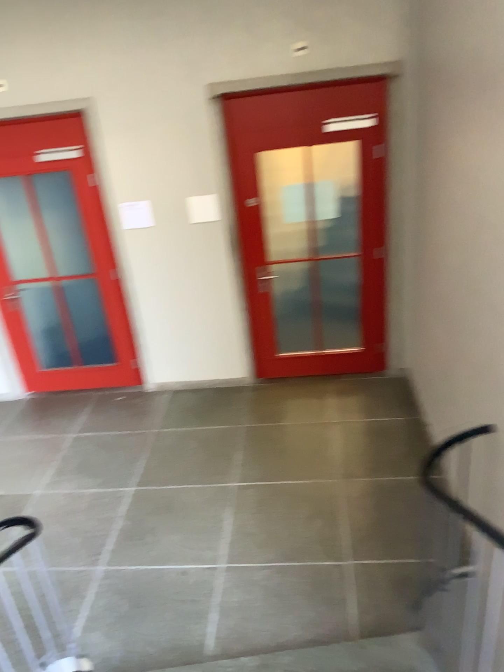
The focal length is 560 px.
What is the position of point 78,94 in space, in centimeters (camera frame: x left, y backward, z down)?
(127, -405, -174)

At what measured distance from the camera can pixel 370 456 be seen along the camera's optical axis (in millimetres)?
3912

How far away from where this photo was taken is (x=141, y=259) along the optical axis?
15.0 ft

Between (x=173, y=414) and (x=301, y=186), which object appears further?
(x=173, y=414)

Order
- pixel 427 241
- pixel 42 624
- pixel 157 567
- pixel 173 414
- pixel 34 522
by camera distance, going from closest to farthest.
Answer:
pixel 34 522 → pixel 42 624 → pixel 157 567 → pixel 427 241 → pixel 173 414

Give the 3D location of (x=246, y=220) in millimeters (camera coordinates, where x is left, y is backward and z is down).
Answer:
(49, -4410, -898)

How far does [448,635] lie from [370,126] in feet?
10.7

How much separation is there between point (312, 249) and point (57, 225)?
6.89 ft

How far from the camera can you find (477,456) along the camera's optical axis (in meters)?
2.89

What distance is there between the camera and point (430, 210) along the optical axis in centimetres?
354

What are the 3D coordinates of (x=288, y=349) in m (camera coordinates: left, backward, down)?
(-0.32, -4.94, 0.13)

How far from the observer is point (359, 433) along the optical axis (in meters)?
4.18

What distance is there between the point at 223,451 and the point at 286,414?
64cm

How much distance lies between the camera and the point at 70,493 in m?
3.90

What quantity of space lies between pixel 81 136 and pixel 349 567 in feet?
11.6

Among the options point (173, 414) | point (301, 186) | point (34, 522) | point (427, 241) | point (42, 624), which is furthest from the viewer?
point (173, 414)

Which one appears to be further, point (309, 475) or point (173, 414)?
point (173, 414)

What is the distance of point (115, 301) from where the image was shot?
478cm

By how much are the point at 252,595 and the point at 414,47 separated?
11.6 ft

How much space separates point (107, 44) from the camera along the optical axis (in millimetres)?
3887

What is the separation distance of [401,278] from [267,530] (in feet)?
7.36

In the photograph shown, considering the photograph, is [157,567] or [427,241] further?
[427,241]

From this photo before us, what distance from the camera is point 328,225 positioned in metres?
4.43
